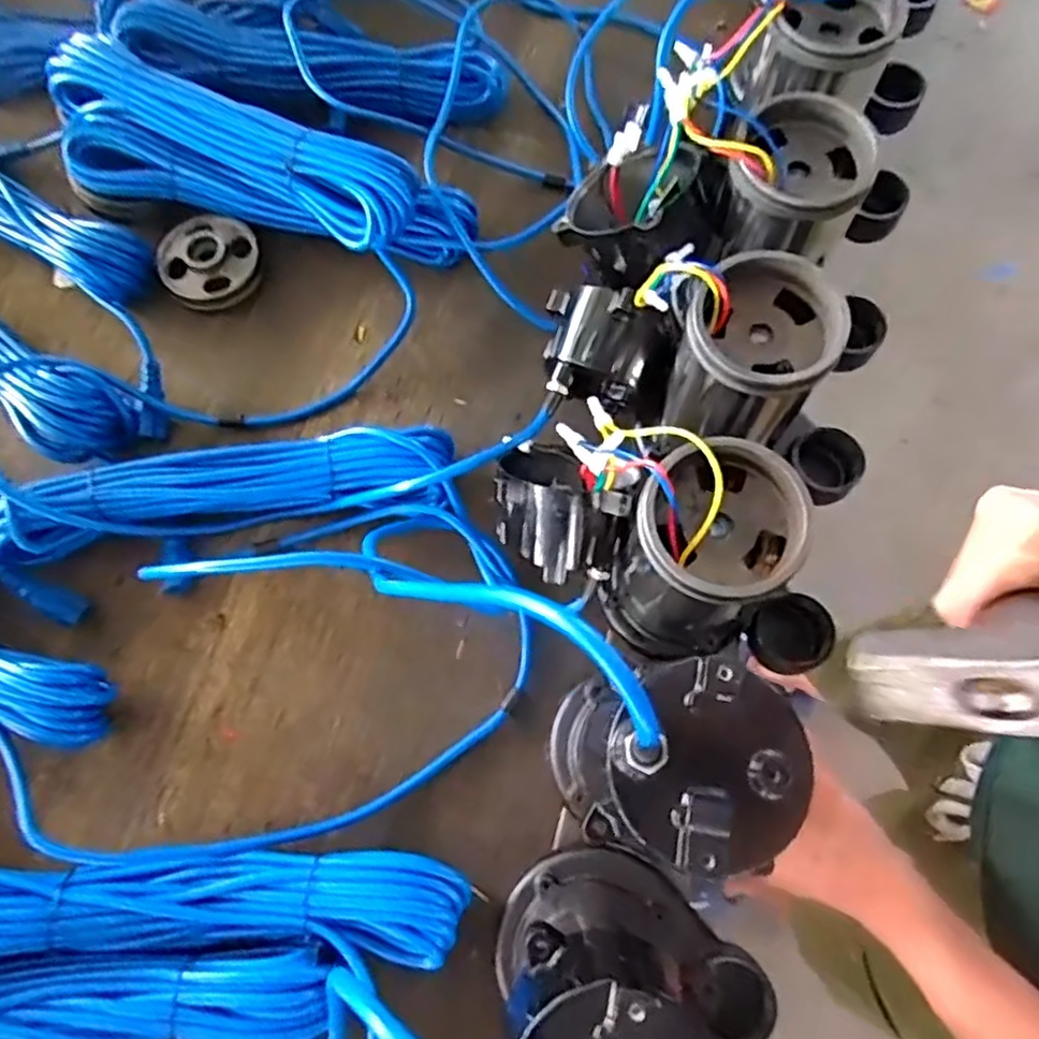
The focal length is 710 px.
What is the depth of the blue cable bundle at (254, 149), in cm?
60.8
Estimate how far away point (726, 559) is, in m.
0.402
